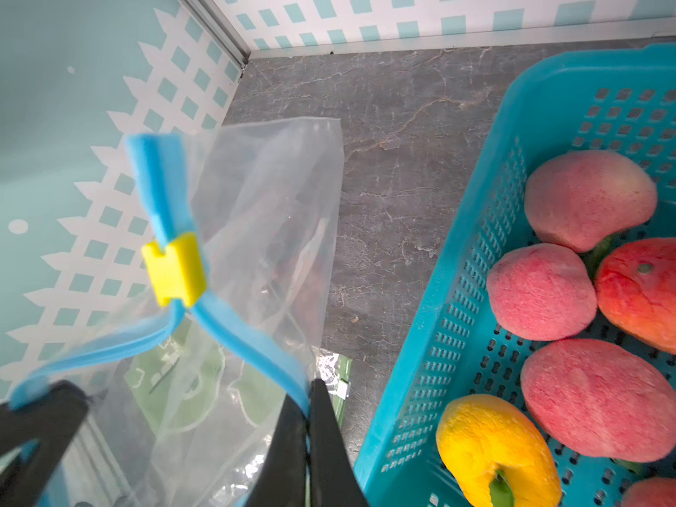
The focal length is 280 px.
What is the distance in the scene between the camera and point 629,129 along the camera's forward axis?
0.739 feet

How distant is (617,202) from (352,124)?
0.946 ft

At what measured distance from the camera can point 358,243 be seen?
35.7 cm

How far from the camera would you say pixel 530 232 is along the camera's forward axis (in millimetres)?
288

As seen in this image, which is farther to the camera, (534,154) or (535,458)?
(534,154)

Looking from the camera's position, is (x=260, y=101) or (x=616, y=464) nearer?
(x=616, y=464)

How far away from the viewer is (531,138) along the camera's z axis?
0.788 feet

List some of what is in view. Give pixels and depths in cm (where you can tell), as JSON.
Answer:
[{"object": "peaches", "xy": [541, 290], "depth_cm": 21.8}, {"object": "yellow slider", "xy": [174, 273]}]

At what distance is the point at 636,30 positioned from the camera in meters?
0.314

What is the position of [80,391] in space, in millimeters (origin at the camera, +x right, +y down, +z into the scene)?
(-112, 56, 112)

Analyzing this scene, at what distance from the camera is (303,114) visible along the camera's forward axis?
1.458ft

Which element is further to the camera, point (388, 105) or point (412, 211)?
point (388, 105)

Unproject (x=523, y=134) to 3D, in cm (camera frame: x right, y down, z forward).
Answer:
(14.0, -8.6, 23.3)

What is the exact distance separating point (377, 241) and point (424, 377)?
0.527 ft

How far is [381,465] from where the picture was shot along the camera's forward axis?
0.207 meters

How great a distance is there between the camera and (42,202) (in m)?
0.382

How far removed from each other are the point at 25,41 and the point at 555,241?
644 mm

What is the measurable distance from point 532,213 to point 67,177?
61.1 cm
